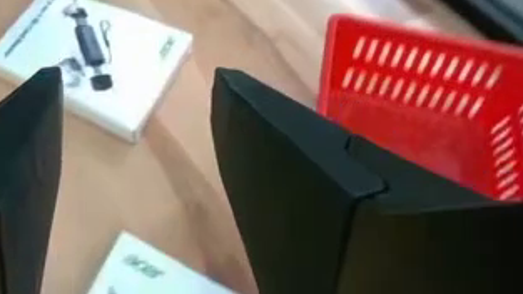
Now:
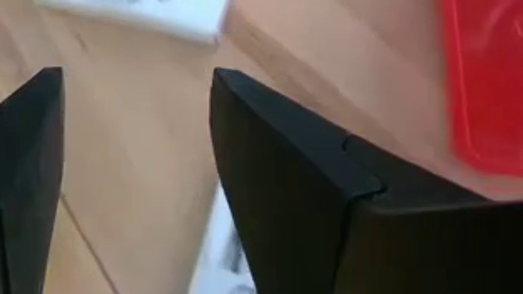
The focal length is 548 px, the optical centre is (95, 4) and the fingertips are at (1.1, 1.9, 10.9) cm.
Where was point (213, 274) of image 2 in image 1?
out of view
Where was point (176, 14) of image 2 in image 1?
[106, 108]
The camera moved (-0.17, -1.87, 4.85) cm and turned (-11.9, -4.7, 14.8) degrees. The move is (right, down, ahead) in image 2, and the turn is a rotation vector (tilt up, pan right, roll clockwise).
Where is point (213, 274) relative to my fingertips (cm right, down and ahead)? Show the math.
Match in image 1: out of view, so can't triangulate
Depth by eye ≈ 23.1 cm
Right of the camera = (x - centre x) · depth / focal length = (213 - 95) · 23.1 / 548 = 5.0 cm
Down from the camera = (y - centre y) · depth / focal length = (274 - 4) · 23.1 / 548 = 11.4 cm
From the fingertips = (right, down, depth) - fingertips = (5.0, 11.4, 23.1) - (1.1, 1.9, 10.9) = (3.9, 9.5, 12.2) cm
Is that point where the fingertips would close? no
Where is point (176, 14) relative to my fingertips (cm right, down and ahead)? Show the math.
Match in image 1: (106, 108)
Lens distortion: small
Without the rotation = (106, 108) rotated by (11.9, 4.7, -14.8) degrees = (162, -18)
Shift in y = -18 - 14 = -32 px
Pixels from centre = -18 - 4 = -22 px
Depth = (focal length · move down - pixels from centre · move ahead) / shift = (548 · (-1.87) - (-22) · 4.85) / (-32) = (-1024.76 - (-106.7)) / (-32) = -918.06 / (-32) = 28.7 cm
Right of the camera = (x - centre x) · depth / focal length = (176 - 95) · 28.7 / 548 = 4.2 cm
Down from the camera = (y - centre y) · depth / focal length = (14 - 4) · 28.7 / 548 = 0.5 cm
From the fingertips = (right, down, depth) - fingertips = (4.2, 0.5, 28.7) - (1.1, 1.9, 10.9) = (3.1, -1.4, 17.8) cm
Is that point where the fingertips would close? no
